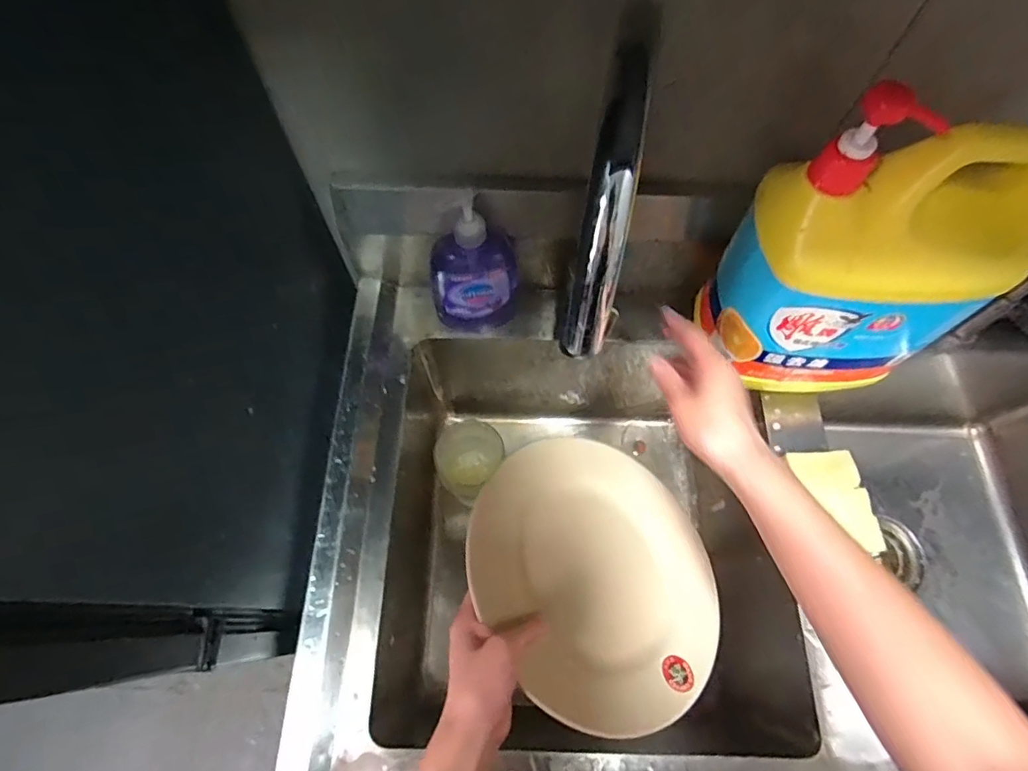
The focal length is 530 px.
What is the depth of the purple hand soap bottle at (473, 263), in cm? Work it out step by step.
Endpoints: (468, 199), (479, 330)
True size: about 14.1 cm
Apparent size = sqrt((479 - 468)^2 + (330 - 199)^2) = 131 px
Distance from the camera = focal length * true size / apparent size = 530 * 14.1 / 131 = 57.0 cm
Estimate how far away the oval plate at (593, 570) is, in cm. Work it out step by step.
Endpoints: (595, 440), (595, 737)
True size: about 27.7 cm
Apparent size = 737 - 440 = 297 px
Distance from the camera = focal length * true size / apparent size = 530 * 27.7 / 297 = 49.4 cm
